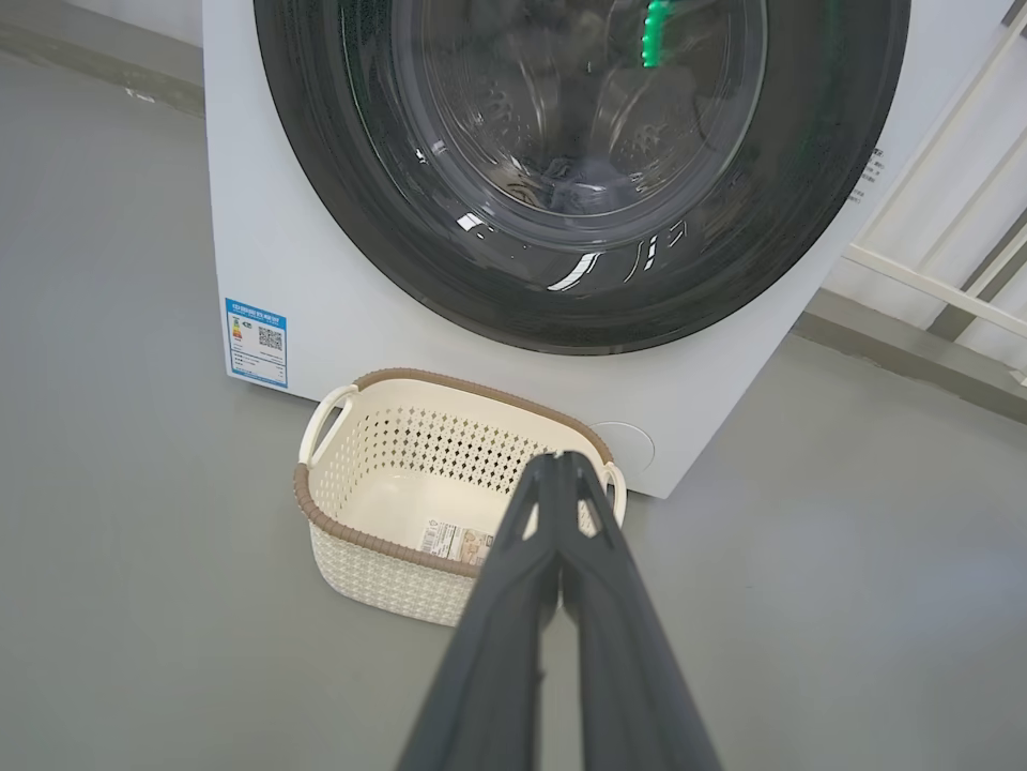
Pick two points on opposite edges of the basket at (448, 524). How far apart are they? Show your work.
Actual size ≈ 23.2 cm
Edges: (420, 619), (489, 388)
Size in the image = √((489 − 420)² + (619 − 388)²) = 241 px
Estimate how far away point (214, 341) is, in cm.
65.6
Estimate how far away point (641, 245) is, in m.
0.46
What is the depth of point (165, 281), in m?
0.71
